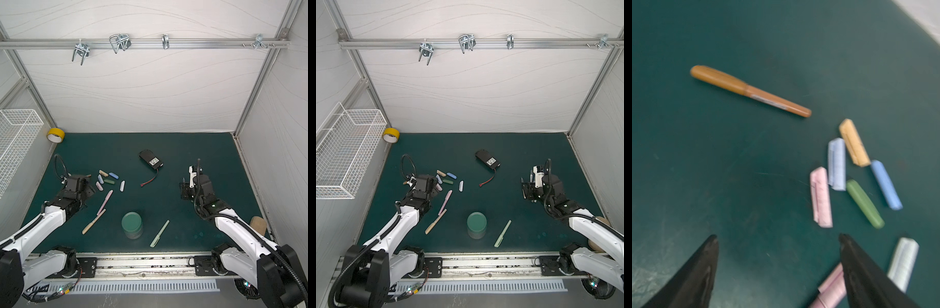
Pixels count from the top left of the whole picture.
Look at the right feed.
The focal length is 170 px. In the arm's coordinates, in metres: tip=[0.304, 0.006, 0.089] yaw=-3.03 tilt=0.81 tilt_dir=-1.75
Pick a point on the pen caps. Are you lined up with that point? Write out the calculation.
Pen caps: at (836, 163)
Going straight down, the gripper lands at: (752, 229)
Error right in the image ~ 0.095 m
Error up in the image ~ 0.063 m
Image right, in the arm's axes = (cos(yaw), sin(yaw)) = (cos(-3.03), sin(-3.03)) = (-0.994, -0.111)
Image up, in the arm's axes = (-sin(yaw), cos(yaw)) = (0.111, -0.994)
Move = error right * image right + error up * image up = 0.095 * (-0.994, -0.111) + 0.063 * (0.111, -0.994) = (-0.087, -0.073) m
New position = tip + move = (0.304, 0.006) + (-0.087, -0.073) = (0.217, -0.067) m
Distance to move = sqrt((-0.087)**2 + (-0.073)**2) = 0.114 m
Lined up (within 0.02 m)? 0.114 >= 0.02, so no
